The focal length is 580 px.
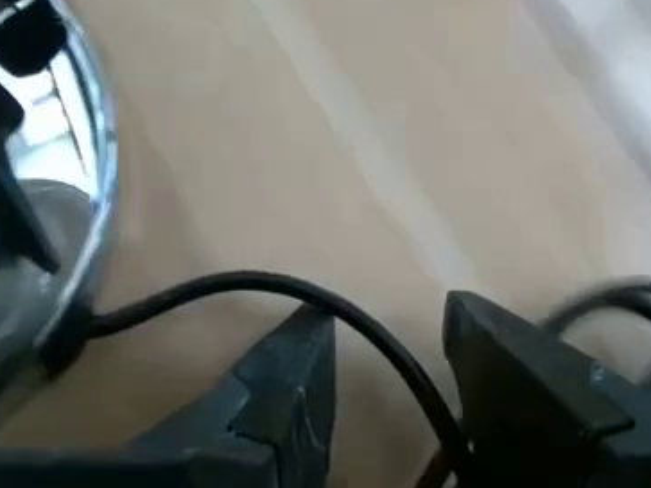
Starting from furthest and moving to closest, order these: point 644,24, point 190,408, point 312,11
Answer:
1. point 644,24
2. point 312,11
3. point 190,408

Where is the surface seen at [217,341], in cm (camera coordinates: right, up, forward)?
(-1.9, -1.7, 10.3)

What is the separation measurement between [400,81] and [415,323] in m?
0.053

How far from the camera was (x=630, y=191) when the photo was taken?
139 mm

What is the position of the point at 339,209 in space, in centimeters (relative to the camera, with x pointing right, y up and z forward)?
(0.3, 0.7, 11.6)

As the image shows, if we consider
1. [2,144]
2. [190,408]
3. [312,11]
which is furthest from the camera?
[312,11]

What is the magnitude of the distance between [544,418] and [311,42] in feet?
0.288

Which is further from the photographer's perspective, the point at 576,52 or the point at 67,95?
the point at 576,52

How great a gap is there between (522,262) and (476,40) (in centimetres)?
5.4

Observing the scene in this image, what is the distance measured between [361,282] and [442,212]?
25mm

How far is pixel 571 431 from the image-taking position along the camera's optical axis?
0.064 meters

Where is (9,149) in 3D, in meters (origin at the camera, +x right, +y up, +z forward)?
(-0.051, 0.015, 0.096)

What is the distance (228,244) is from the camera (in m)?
0.107

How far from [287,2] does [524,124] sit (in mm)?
60

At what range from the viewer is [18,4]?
0.333 feet

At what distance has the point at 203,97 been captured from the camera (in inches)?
4.45

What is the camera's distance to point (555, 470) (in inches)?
2.73

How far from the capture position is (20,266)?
0.093 meters

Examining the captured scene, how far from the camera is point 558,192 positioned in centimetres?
13.3

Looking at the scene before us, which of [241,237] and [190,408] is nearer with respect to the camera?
[190,408]

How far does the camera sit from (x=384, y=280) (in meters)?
0.114

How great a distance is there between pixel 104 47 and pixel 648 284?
0.413 feet
